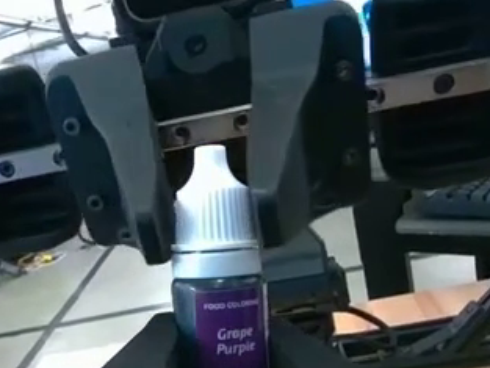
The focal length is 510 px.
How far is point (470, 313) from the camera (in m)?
0.496
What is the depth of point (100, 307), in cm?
319.9
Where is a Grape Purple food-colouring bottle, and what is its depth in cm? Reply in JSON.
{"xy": [218, 288], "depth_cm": 9.1}
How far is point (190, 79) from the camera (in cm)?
16.6
